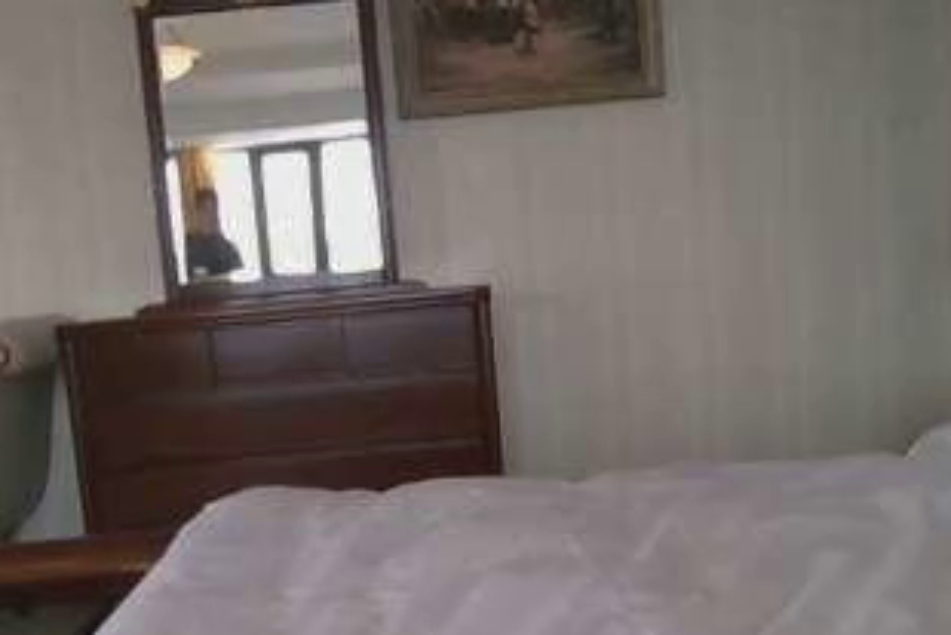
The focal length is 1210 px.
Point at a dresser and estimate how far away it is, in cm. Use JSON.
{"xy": [200, 403], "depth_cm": 326.7}
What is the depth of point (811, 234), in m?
3.721
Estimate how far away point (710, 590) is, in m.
1.113
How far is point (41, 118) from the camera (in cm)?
360.6
